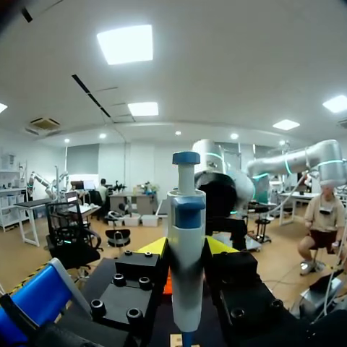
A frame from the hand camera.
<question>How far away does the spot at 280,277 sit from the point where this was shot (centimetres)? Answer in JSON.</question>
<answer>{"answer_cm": 115.4}</answer>
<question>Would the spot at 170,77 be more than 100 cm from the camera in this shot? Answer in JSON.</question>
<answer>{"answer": true}</answer>
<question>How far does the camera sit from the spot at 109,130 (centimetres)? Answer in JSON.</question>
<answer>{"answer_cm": 394.1}</answer>
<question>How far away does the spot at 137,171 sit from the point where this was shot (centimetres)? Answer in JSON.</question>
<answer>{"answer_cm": 519.9}</answer>
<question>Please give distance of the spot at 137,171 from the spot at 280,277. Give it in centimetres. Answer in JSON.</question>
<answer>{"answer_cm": 490.8}</answer>
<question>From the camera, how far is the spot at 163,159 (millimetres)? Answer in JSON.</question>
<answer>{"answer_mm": 5355}</answer>
